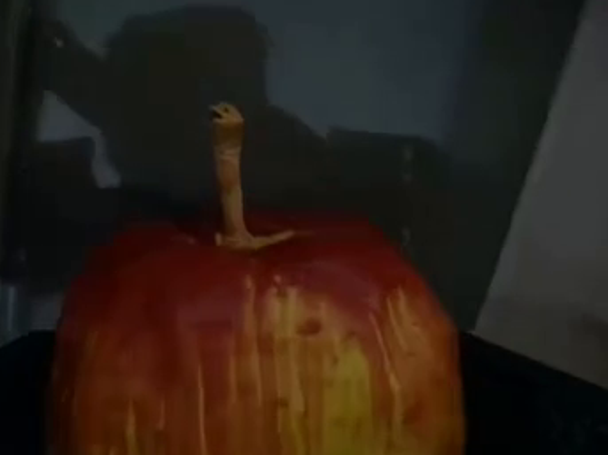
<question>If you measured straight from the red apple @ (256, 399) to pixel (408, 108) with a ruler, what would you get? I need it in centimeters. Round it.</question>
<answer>Around 9 cm, point to point.</answer>
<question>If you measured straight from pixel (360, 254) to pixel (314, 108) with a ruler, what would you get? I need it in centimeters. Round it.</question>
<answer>Around 5 cm, point to point.</answer>
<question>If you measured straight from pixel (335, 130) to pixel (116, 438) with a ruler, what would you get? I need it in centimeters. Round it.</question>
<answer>Around 9 cm, point to point.</answer>
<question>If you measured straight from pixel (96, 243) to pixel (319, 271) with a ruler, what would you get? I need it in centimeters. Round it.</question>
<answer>Around 7 cm, point to point.</answer>
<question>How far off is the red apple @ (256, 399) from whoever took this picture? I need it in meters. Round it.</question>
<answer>0.08 m or so.</answer>
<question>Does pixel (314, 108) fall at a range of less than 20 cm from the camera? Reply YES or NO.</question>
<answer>YES.</answer>
